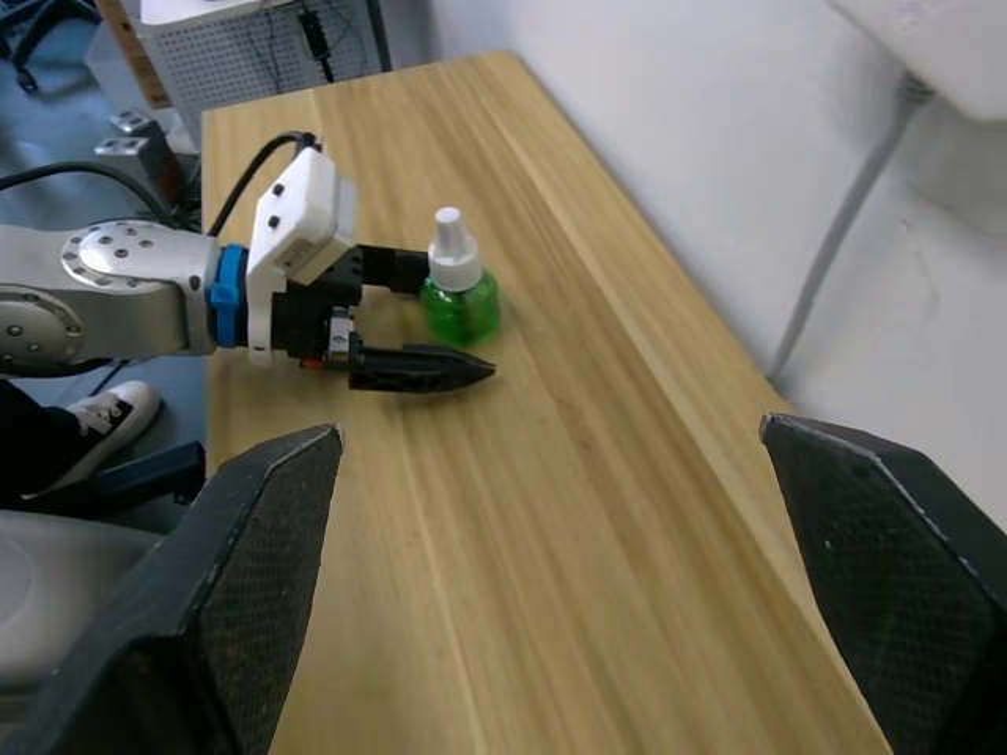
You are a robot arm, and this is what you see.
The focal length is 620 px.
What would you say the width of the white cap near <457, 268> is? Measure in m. 0.026 meters
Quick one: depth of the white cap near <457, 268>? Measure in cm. 33.0 centimeters
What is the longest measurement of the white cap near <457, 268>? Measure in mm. 44 millimeters
